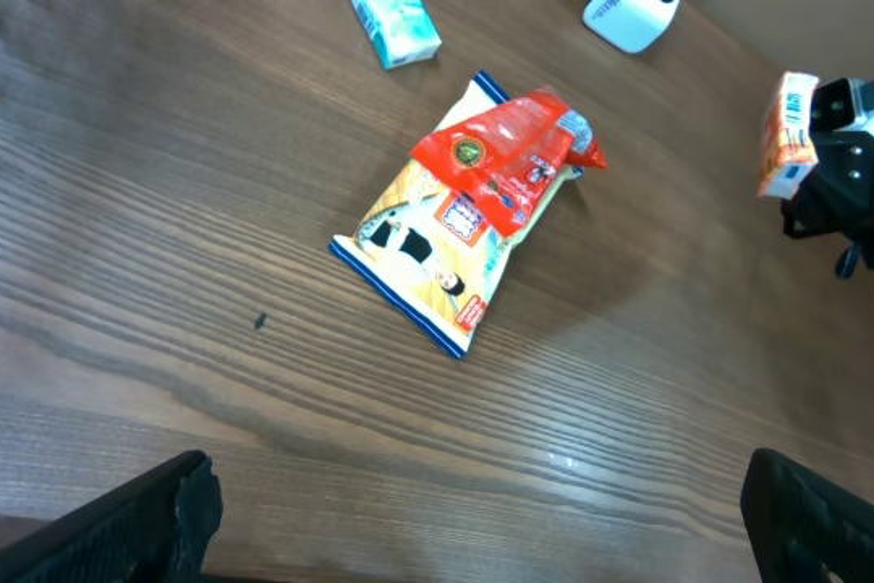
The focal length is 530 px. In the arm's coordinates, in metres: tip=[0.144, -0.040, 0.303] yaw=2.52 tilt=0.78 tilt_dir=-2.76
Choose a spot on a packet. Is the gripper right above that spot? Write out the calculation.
Packet: at (497, 156)
Spot straight below the gripper: (269, 409)
Error right in the picture ≈ 0.155 m
Error up in the picture ≈ 0.204 m
Picture right, in the arm's axes = (cos(yaw), sin(yaw)) = (cos(2.52), sin(2.52)) = (-0.813, 0.582)
Picture up, in the arm's axes = (-sin(yaw), cos(yaw)) = (-0.582, -0.813)
Move = error right × picture right + error up × picture up = 0.155 × (-0.813, 0.582) + 0.204 × (-0.582, -0.813) = (-0.245, -0.076) m
Goal = tip + move = (0.144, -0.040) + (-0.245, -0.076) = (-0.101, -0.116) m
Length of the move = √((-0.245)² + (-0.076)²) = 0.257 m
Lined up (within 0.02 m)? 0.257 ≥ 0.02, so no
